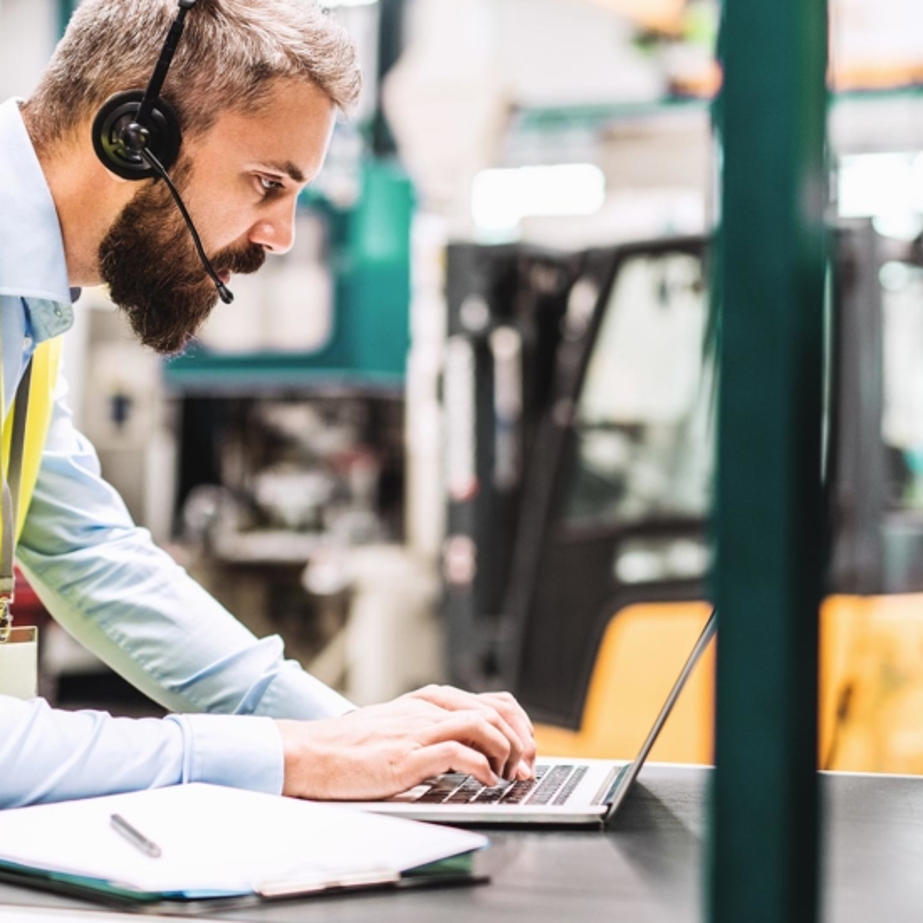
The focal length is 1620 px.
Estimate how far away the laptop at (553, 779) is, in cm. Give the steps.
Endpoints: (361, 808), (717, 613)
True size ~ 37.1 cm
Size in pixels = sqrt((717 - 361)**2 + (808 - 613)**2) = 406 px
Distance = focal length * true size / size in pixels = 1620 * 37.1 / 406 = 148.0 cm
